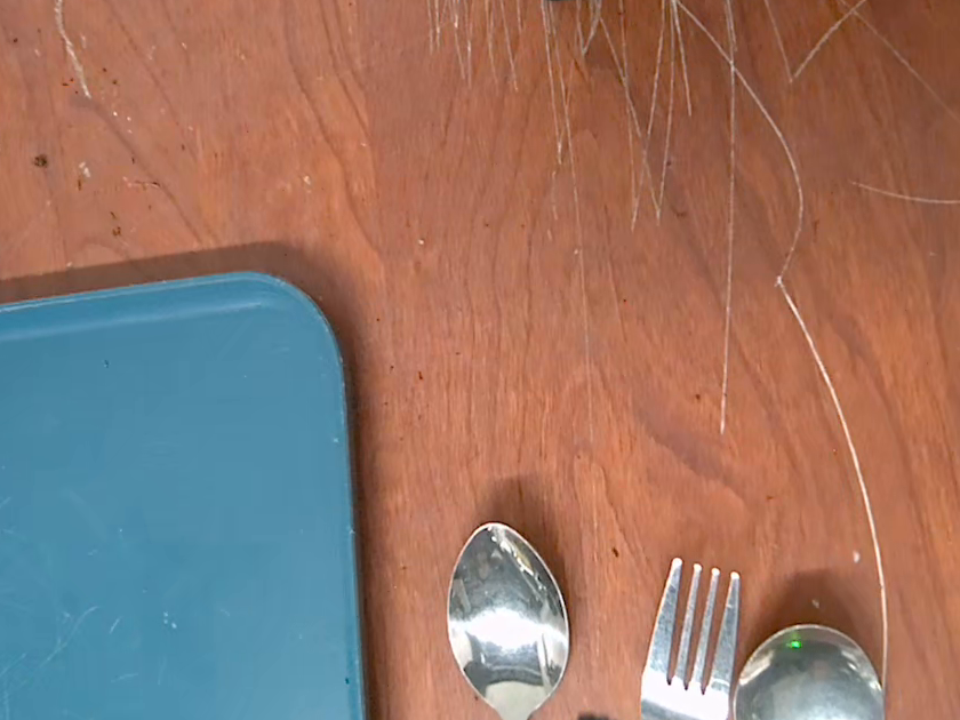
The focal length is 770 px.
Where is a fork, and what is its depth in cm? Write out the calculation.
Pixel: (685, 686)
Edges: (641, 686), (729, 697)
Size in the image = sqrt((729 - 641)^2 + (697 - 686)^2) = 89 px
Physical size: about 2.4 cm
Distance = focal length * physical size / size in the image = 770 * 2.4 / 89 = 20.8 cm
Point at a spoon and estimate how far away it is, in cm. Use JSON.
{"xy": [806, 690], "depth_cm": 19.2}
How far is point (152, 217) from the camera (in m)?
0.27
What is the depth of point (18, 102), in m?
0.28
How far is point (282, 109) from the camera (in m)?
0.26
